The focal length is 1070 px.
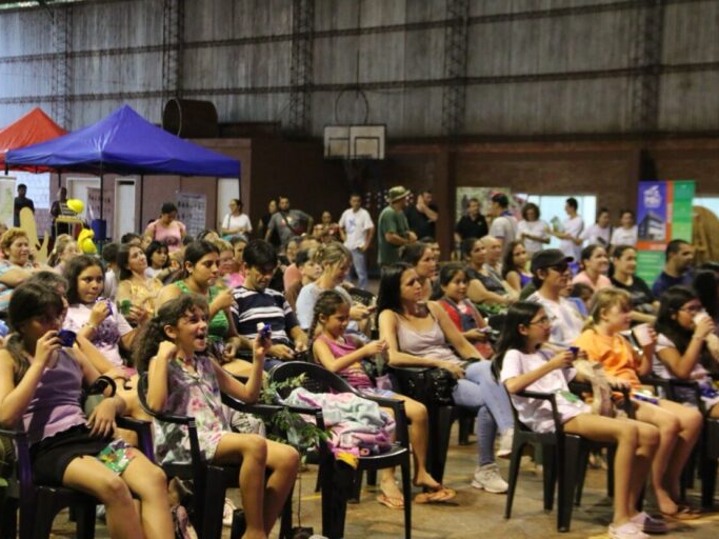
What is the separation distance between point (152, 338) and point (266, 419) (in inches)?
23.6

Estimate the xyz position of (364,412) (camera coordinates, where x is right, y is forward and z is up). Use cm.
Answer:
(2, 478, -64)

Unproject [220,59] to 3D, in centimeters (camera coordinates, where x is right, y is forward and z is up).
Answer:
(-311, 2399, 470)

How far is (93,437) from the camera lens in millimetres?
3906

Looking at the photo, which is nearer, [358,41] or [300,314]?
[300,314]

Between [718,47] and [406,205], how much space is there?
6.64 metres

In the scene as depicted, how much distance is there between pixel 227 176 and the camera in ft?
48.1

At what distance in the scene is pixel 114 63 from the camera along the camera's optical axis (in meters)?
26.0

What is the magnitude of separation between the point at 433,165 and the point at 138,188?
708 centimetres

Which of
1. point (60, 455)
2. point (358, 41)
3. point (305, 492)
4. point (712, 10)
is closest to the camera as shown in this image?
point (60, 455)

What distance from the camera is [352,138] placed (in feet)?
71.0

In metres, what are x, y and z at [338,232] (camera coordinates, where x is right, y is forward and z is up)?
(-0.32, 16.23, 0.57)

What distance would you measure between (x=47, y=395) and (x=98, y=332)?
146cm

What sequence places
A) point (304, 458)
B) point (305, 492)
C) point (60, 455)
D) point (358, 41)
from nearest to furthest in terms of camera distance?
point (60, 455) < point (304, 458) < point (305, 492) < point (358, 41)

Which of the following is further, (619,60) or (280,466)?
(619,60)

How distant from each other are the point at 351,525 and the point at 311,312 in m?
1.75

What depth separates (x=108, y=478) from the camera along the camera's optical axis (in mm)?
3658

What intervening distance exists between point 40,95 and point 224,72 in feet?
21.2

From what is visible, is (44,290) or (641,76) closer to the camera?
(44,290)

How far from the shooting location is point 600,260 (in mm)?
7821

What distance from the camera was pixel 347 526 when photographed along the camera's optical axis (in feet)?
16.8

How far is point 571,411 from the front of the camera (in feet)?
17.2

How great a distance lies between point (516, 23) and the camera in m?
19.8
